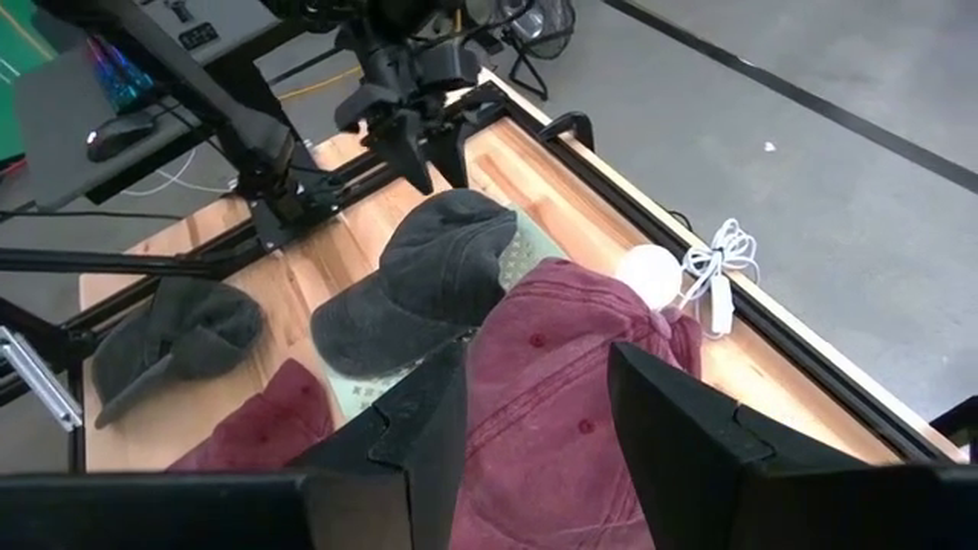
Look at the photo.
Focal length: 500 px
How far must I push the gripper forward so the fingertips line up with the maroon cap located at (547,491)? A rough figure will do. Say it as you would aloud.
One hundred millimetres
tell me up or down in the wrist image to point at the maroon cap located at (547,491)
Down
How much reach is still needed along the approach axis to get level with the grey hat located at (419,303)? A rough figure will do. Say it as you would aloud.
Two hundred eighty-three millimetres
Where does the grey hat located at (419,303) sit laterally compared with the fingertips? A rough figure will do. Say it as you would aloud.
Left: seventy-seven millimetres
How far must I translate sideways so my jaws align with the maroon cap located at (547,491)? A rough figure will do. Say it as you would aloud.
Right: fourteen millimetres
